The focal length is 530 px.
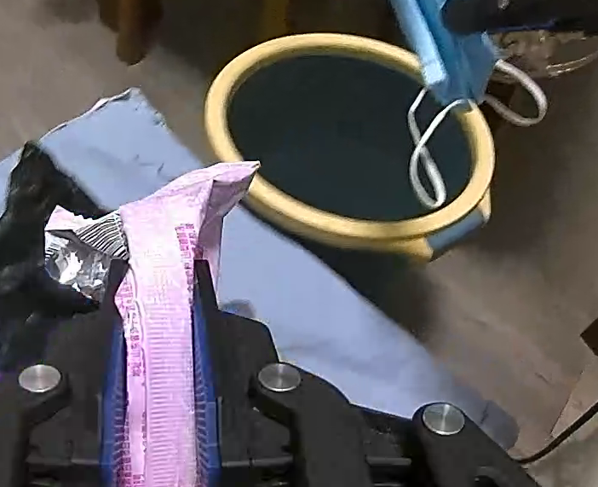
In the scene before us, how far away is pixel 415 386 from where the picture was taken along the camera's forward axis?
1.094ft

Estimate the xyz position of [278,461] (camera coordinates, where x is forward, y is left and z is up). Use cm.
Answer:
(7.2, 0.1, -3.1)

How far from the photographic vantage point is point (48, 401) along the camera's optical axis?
0.070 metres

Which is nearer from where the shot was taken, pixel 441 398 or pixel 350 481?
pixel 350 481

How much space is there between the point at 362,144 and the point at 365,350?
316 mm

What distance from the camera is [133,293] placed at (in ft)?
0.320

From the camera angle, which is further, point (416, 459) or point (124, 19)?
point (124, 19)

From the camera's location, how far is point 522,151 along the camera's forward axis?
869 millimetres

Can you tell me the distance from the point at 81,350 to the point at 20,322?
177mm

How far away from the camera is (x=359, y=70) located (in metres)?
0.531

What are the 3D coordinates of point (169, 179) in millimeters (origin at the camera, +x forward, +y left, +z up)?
(397, 101, 49)

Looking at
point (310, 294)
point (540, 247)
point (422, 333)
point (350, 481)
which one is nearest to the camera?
point (350, 481)

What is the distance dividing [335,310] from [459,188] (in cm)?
18.7

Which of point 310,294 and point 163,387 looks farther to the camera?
point 310,294

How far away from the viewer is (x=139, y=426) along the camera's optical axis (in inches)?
3.25

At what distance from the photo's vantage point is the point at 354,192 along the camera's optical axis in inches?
25.57

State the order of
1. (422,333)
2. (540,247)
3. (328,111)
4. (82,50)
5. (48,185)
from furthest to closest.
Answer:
(82,50)
(540,247)
(422,333)
(328,111)
(48,185)

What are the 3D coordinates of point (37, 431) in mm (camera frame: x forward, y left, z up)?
(67, 36, -29)

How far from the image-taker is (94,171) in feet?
1.290

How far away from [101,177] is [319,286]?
0.189 meters

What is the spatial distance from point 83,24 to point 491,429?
1007 millimetres

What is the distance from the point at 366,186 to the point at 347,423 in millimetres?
573

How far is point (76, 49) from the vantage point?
0.878 meters
